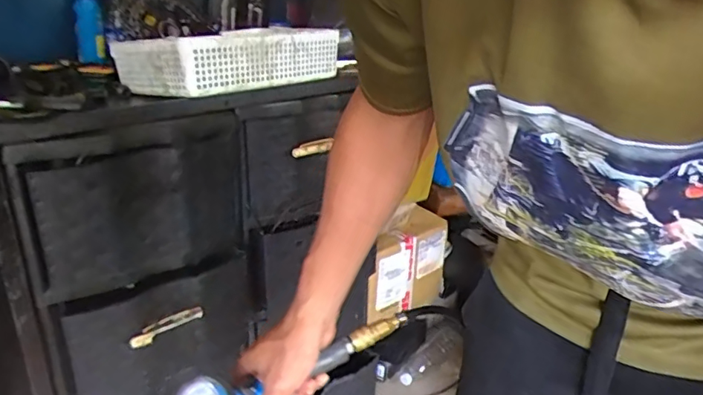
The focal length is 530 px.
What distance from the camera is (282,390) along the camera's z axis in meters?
0.525

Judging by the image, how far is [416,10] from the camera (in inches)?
10.76

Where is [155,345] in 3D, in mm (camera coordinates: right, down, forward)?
(-298, 225, 807)

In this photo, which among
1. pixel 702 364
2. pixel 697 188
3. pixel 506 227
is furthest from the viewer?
pixel 702 364

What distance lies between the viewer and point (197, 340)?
2.877ft

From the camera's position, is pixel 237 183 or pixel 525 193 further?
pixel 237 183

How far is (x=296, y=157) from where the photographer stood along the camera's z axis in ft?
3.135

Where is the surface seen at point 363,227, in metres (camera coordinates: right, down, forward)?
(0.011, 0.030, 0.523)

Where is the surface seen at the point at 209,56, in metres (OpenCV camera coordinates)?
(-0.203, -0.201, 0.758)

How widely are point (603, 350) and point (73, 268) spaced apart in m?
0.675

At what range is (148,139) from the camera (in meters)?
0.752

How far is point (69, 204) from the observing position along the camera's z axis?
72.8 centimetres

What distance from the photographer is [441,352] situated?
150.4 cm

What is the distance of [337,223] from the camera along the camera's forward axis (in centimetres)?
52.2

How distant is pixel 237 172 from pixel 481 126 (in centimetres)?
65.3

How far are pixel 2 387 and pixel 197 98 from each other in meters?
0.768

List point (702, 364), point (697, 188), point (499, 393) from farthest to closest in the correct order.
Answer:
point (499, 393)
point (702, 364)
point (697, 188)

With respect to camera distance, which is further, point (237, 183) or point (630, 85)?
point (237, 183)

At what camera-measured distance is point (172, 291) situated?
82.4 centimetres

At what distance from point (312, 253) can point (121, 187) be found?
37.3cm

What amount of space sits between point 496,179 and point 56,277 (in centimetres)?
65.6

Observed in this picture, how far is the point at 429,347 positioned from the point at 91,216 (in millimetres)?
1038

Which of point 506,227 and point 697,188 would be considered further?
point 506,227
